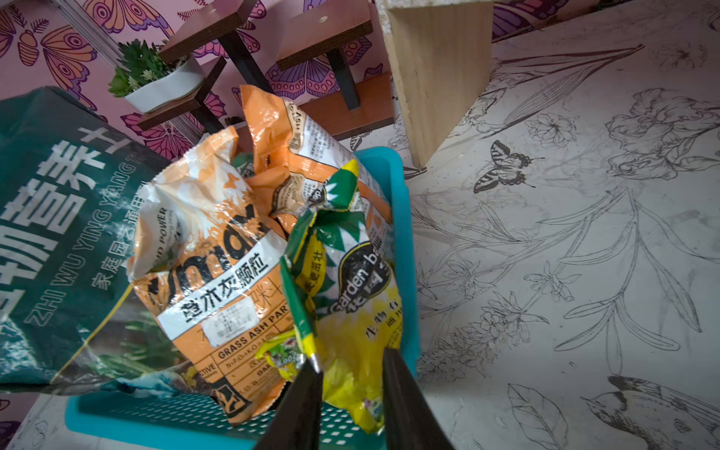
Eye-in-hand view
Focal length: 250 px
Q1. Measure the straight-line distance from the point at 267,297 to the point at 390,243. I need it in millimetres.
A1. around 110 millimeters

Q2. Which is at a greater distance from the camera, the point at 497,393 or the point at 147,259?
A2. the point at 497,393

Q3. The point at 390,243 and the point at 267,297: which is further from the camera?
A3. the point at 390,243

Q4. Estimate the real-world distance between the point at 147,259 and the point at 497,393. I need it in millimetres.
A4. around 292 millimeters

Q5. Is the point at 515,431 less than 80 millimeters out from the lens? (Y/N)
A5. N

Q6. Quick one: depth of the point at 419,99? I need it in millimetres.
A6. around 315 millimeters

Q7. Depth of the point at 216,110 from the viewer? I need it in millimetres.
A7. around 726 millimeters

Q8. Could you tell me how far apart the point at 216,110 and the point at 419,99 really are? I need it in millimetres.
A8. around 647 millimeters

